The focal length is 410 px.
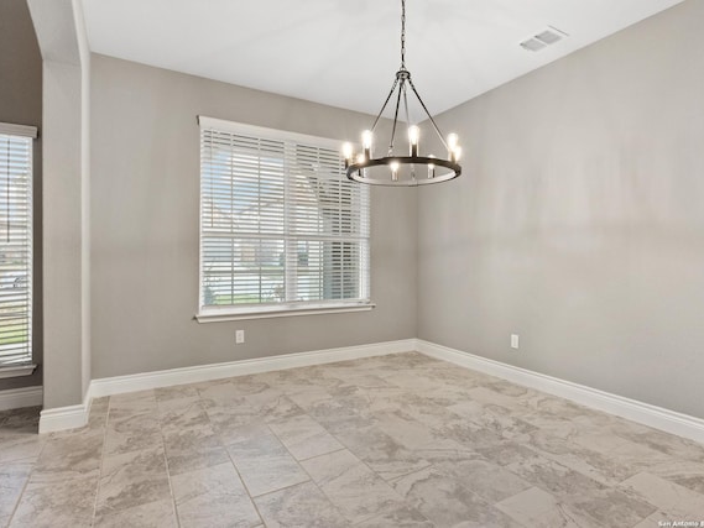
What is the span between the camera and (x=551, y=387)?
3515mm

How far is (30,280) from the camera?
336cm

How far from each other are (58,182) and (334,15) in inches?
88.7

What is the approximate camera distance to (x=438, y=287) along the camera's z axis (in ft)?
15.9

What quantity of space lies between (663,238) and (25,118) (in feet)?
16.0

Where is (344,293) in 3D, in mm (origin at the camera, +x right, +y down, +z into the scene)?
(-81, 349, 4789)

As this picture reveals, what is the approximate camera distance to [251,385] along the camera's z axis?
12.5ft

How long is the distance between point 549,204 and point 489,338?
1.47 metres

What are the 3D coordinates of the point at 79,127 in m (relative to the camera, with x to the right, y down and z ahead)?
(-1.88, -0.94, 2.91)

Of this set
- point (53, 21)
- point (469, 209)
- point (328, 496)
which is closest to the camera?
point (328, 496)

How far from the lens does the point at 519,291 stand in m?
3.83

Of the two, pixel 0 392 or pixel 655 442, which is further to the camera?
pixel 0 392

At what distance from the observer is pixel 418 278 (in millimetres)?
5191

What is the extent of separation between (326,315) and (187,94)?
2621 mm

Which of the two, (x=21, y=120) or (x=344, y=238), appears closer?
(x=21, y=120)

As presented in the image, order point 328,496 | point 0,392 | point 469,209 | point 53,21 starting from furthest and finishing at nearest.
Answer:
point 469,209, point 0,392, point 53,21, point 328,496

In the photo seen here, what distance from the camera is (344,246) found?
4.78m

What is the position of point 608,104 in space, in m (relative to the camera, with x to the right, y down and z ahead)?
(2.00, -1.24, 3.10)

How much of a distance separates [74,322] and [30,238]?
3.23ft

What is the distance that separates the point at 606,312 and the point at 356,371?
2.38m

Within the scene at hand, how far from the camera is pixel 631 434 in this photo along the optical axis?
8.82 feet

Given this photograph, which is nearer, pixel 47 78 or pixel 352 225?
pixel 47 78

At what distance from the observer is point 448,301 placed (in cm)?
470
